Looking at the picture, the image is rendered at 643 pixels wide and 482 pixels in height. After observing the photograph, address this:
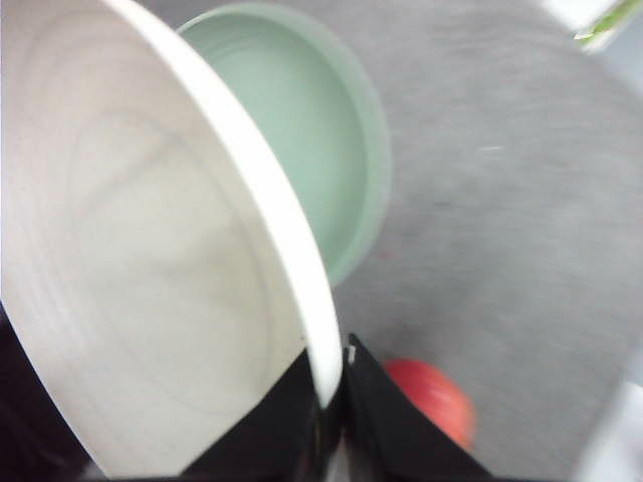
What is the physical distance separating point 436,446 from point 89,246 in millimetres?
158

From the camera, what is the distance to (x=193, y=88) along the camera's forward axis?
0.089 m

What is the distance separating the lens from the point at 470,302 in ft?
1.417

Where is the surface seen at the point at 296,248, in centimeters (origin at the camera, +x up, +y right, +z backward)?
(-0.2, -0.8, -9.3)

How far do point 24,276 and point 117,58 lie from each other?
0.437ft

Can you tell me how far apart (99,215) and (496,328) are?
36.3 cm

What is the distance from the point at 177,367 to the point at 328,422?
93 mm

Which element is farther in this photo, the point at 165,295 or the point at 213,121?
the point at 165,295

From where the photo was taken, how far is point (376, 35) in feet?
1.818

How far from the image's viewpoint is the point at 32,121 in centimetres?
16.4

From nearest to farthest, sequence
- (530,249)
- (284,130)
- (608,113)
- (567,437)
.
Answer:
(284,130) < (567,437) < (530,249) < (608,113)

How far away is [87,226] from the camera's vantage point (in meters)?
0.177

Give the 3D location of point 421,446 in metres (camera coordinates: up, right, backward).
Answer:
(-0.034, 0.014, -0.075)

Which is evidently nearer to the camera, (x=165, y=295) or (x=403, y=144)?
(x=165, y=295)

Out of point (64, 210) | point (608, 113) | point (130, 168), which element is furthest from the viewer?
point (608, 113)

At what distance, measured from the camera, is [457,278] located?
0.439 metres

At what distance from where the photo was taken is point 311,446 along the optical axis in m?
0.087

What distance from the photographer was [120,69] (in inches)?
5.08

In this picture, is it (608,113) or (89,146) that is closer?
(89,146)

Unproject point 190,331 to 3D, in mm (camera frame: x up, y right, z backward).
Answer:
(-33, -51, -163)

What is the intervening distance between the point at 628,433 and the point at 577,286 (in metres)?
0.141

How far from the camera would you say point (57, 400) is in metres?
0.211

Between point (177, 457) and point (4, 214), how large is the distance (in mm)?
128
